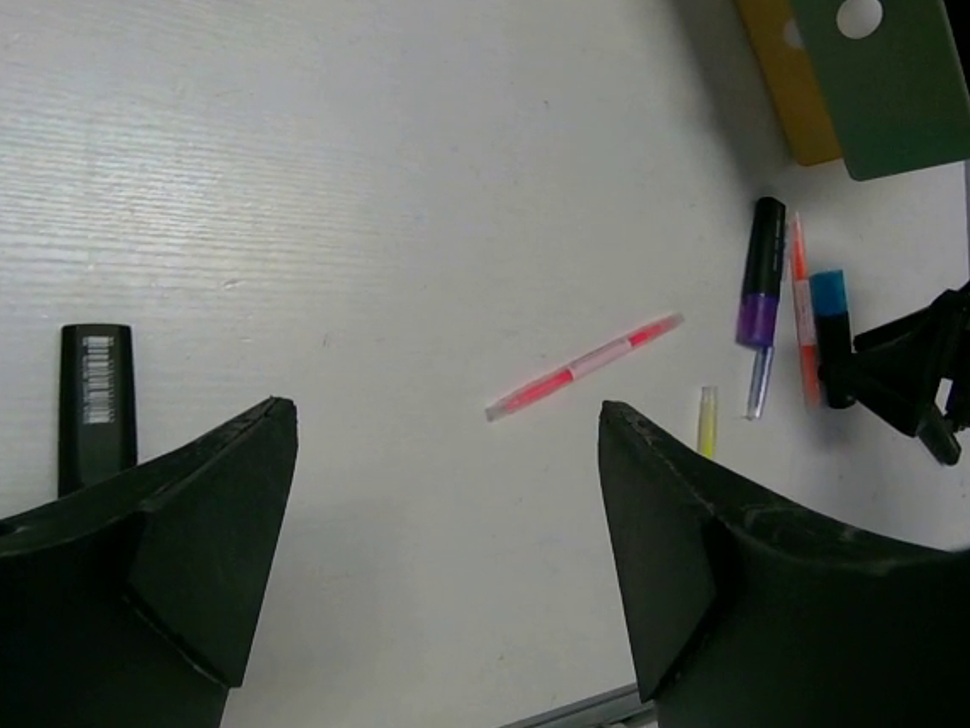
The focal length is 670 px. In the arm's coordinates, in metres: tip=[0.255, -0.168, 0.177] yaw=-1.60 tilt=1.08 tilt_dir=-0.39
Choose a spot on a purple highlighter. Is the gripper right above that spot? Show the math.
Purple highlighter: at (765, 255)
Spot straight below the gripper: (248, 403)
Offset right in the image ≈ 0.341 m
Offset up in the image ≈ 0.101 m
Image right, in the arm's axes = (cos(yaw), sin(yaw)) = (cos(-1.60), sin(-1.60)) = (-0.029, -1.000)
Image up, in the arm's axes = (-sin(yaw), cos(yaw)) = (1.000, -0.029)
Move = offset right * image right + offset up * image up = 0.341 * (-0.029, -1.000) + 0.101 * (1.000, -0.029) = (0.091, -0.344) m
New position = tip + move = (0.255, -0.168) + (0.091, -0.344) = (0.346, -0.512) m
Distance to move = sqrt(0.091^2 + (-0.344)^2) = 0.356 m
Lined up (within 0.02 m)? 0.356 >= 0.02, so no
